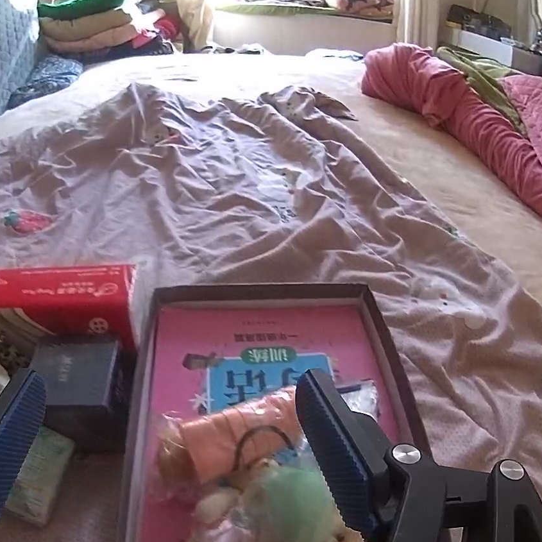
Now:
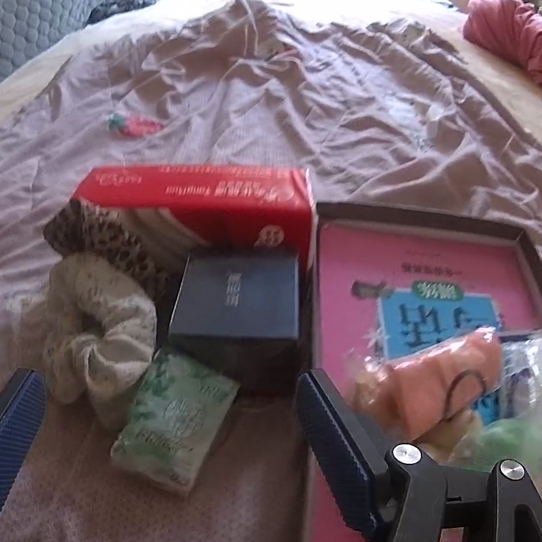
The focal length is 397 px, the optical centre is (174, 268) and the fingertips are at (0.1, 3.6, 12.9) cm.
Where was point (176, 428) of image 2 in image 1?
[26, 474]
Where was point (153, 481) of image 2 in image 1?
[16, 514]
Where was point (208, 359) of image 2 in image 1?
[49, 423]
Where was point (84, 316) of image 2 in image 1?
out of view
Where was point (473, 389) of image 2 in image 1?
[269, 441]
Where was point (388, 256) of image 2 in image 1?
[222, 328]
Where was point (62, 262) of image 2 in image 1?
out of view
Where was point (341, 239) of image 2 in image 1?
[178, 318]
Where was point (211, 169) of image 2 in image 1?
[61, 270]
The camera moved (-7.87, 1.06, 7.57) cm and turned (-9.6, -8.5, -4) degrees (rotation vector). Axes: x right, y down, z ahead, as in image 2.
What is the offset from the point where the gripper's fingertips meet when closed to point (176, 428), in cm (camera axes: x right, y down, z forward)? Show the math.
Same point in image 1: (26, 474)
Lens distortion: too large to triangulate
Depth ≈ 20.3 cm
Right of the camera ≈ 0.1 cm
Down from the camera ≈ 8.7 cm
From the fingertips = (right, down, depth) - fingertips = (0.1, 8.7, 20.3) - (0.1, 3.6, 12.9) = (0.0, 5.1, 7.4) cm
Between the fingers? no
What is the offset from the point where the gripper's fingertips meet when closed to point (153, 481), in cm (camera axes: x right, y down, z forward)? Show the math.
Same point in image 1: (16, 514)
Lens distortion: too large to triangulate
Depth ≈ 20.1 cm
Right of the camera ≈ -1.2 cm
Down from the camera ≈ 12.0 cm
From the fingertips = (right, down, depth) - fingertips = (-1.2, 12.0, 20.1) - (0.1, 3.6, 12.9) = (-1.3, 8.4, 7.2) cm
Between the fingers? no
